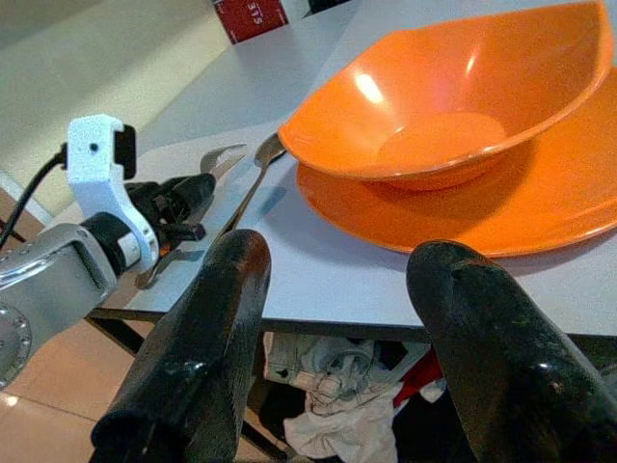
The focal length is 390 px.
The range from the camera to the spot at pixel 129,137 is 28 cm.
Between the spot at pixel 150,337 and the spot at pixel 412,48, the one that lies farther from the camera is the spot at pixel 412,48.
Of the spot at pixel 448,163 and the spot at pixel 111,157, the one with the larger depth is the spot at pixel 111,157.
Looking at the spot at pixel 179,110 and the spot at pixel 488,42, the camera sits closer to the spot at pixel 488,42.
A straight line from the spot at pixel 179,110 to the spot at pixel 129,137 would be 40 cm long.
